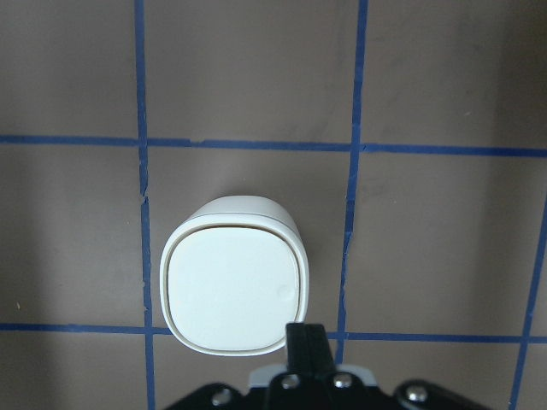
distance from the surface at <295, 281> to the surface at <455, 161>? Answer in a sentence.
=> Measured point to point, the surface at <295, 281> and the surface at <455, 161> are 25.0 cm apart.
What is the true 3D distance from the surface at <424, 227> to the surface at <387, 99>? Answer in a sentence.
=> In the real scene, the surface at <424, 227> and the surface at <387, 99> are separated by 15.7 cm, point to point.
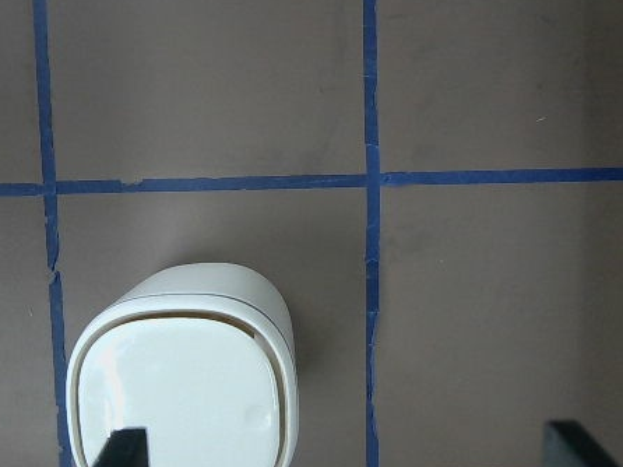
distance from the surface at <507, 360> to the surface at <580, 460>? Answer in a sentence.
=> Measured point to point, the surface at <507, 360> and the surface at <580, 460> are 39.1 cm apart.
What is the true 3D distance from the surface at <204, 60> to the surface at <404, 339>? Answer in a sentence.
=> In the real scene, the surface at <204, 60> and the surface at <404, 339> are separated by 25.7 cm, point to point.
